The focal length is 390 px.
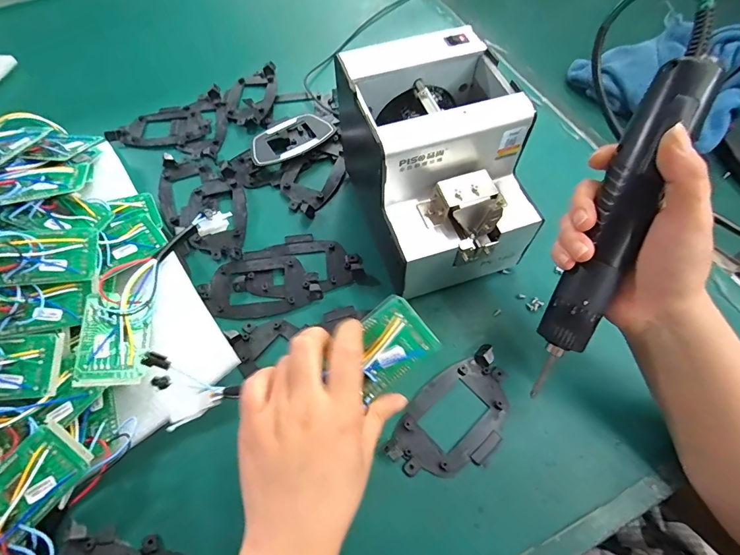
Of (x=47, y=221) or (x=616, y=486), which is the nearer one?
(x=616, y=486)

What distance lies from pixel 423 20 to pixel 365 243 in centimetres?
41.5

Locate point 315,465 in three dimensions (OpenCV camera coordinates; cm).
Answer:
(-3.1, 10.8, 22.7)

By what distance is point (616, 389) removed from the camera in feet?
1.110

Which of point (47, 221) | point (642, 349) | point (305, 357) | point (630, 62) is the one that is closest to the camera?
point (305, 357)

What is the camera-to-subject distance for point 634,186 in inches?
9.78

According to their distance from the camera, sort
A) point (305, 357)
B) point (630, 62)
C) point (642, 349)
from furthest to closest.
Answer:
1. point (630, 62)
2. point (642, 349)
3. point (305, 357)

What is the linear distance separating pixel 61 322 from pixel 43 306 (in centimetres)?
2.0

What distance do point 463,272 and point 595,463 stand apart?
18.7 cm

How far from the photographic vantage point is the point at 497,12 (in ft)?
3.254

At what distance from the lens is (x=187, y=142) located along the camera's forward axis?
1.604ft

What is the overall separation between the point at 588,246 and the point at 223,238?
33.6 cm

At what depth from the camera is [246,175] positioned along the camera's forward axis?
46.2 centimetres

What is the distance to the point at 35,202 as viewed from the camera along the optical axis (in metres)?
0.355

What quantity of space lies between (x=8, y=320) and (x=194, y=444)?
0.183 m

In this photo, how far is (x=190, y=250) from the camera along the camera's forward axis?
1.350 feet

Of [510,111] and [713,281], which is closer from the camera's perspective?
[510,111]

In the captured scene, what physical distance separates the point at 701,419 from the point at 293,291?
335 mm

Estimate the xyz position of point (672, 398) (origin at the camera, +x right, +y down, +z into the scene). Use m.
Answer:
(0.216, 0.086, 0.282)

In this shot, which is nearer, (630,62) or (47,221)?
(47,221)

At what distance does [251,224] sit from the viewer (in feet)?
1.392

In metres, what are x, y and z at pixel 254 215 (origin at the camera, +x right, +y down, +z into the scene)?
(-0.126, -0.067, 0.430)

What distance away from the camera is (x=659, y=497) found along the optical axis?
0.988ft
